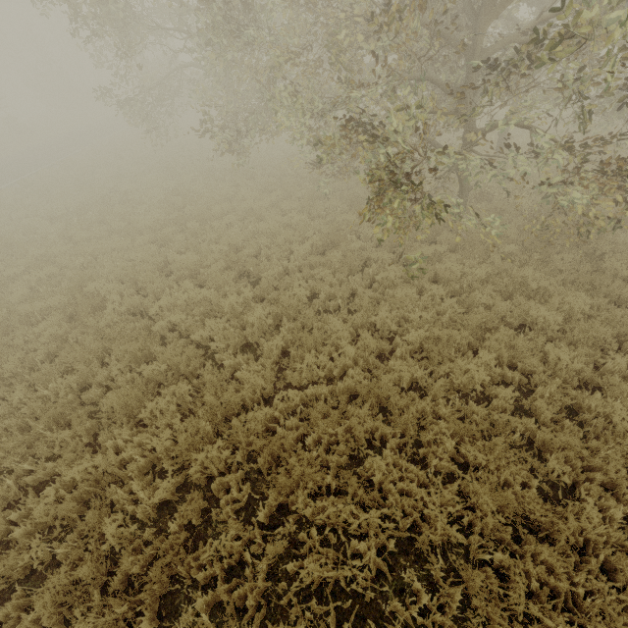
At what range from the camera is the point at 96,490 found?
5.05m

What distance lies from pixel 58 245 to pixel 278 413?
37.9 feet

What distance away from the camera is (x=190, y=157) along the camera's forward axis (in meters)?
19.1

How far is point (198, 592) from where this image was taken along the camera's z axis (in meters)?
3.81

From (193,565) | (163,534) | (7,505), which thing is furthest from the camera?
(7,505)

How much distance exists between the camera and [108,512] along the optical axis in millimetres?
4758

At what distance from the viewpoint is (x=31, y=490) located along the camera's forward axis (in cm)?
505

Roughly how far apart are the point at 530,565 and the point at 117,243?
12.8 meters

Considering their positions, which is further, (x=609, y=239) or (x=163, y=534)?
(x=609, y=239)

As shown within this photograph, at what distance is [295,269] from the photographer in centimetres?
885

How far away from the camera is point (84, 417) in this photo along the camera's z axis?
18.8ft

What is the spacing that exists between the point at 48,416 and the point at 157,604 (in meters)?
3.77

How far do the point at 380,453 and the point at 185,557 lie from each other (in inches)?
122

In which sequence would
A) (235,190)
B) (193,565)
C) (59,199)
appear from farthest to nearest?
(59,199)
(235,190)
(193,565)

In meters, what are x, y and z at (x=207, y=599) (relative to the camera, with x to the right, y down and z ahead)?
(-1.31, 3.50, 3.85)

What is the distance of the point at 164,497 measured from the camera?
4734 millimetres

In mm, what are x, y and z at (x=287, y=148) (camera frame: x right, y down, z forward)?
(-1566, -9593, 18219)

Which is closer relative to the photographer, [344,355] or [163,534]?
[163,534]

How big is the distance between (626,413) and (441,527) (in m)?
3.40

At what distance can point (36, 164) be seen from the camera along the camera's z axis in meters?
21.7

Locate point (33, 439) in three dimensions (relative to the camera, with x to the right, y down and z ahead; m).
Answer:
(-5.08, 2.27, 5.70)

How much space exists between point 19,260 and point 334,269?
10569mm

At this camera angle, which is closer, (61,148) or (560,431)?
(560,431)
